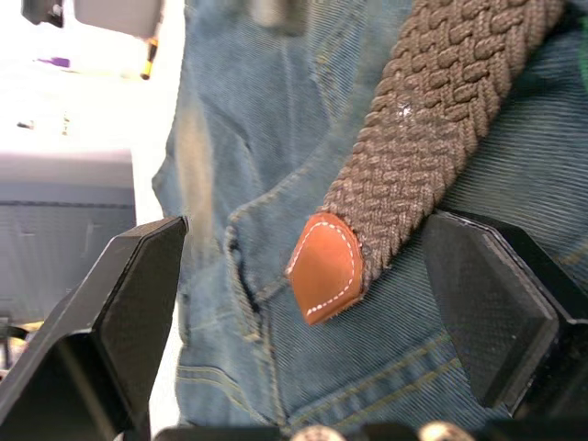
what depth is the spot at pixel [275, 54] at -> 16.1 cm
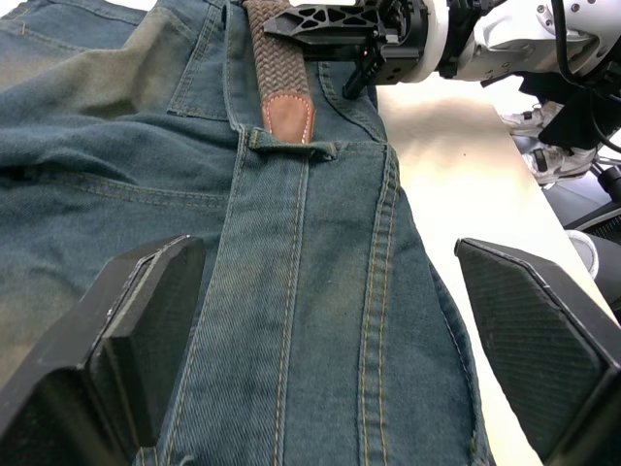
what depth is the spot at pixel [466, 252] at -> 9.9 cm
